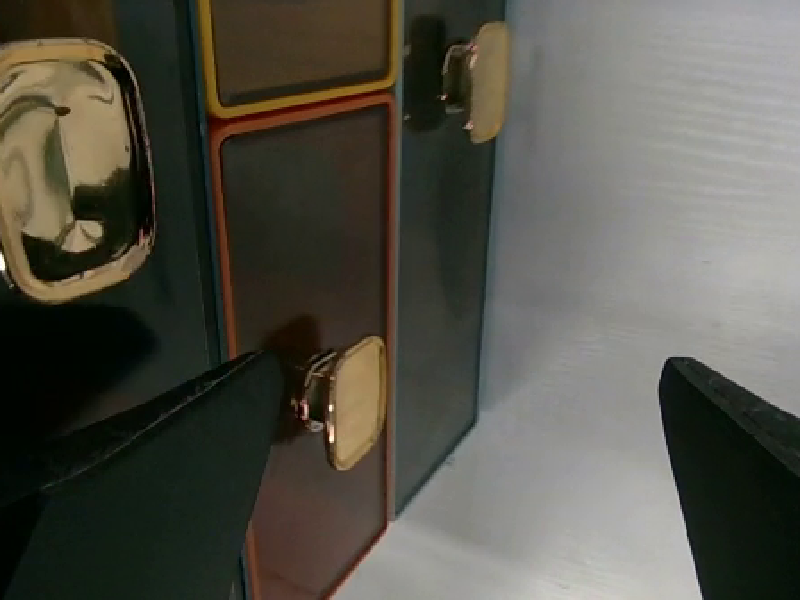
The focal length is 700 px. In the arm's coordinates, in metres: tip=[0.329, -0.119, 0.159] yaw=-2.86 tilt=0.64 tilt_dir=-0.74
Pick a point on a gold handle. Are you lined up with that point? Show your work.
Gold handle: at (47, 140)
Spot straight below the gripper: (614, 218)
Gap right in the image ~ -0.040 m
Gap up in the image ~ 0.053 m
Image right, in the arm's axes = (cos(yaw), sin(yaw)) = (cos(-2.86), sin(-2.86)) = (-0.961, -0.278)
Image up, in the arm's axes = (-sin(yaw), cos(yaw)) = (0.278, -0.961)
Move = gap right * image right + gap up * image up = -0.040 * (-0.961, -0.278) + 0.053 * (0.278, -0.961) = (0.053, -0.040) m
Target = tip + move = (0.329, -0.119) + (0.053, -0.040) = (0.382, -0.159) m
Distance to move = sqrt(0.053**2 + (-0.040)**2) = 0.066 m
Lined up (within 0.02 m)? 0.066 >= 0.02, so no
